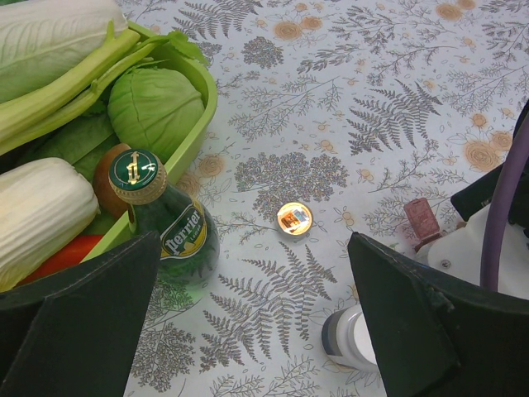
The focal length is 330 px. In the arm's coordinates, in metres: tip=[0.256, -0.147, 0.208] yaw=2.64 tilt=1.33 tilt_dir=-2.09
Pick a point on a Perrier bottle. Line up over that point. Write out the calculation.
Perrier bottle: at (160, 207)
Where the gripper would land: (245, 304)
Gap right in the picture ≈ -0.054 m
Gap up in the picture ≈ 0.031 m
Picture right, in the arm's axes = (cos(yaw), sin(yaw)) = (cos(2.64), sin(2.64)) = (-0.877, 0.481)
Picture up, in the arm's axes = (-sin(yaw), cos(yaw)) = (-0.481, -0.877)
Move = gap right · picture right + gap up · picture up = -0.054 · (-0.877, 0.481) + 0.031 · (-0.481, -0.877) = (0.032, -0.053) m
New position = tip + move = (0.256, -0.147) + (0.032, -0.053) = (0.288, -0.200) m
Distance to move = √(0.032² + (-0.053)²) = 0.062 m
Lined up before moving (within 0.02 m)? 0.062 ≥ 0.02, so no
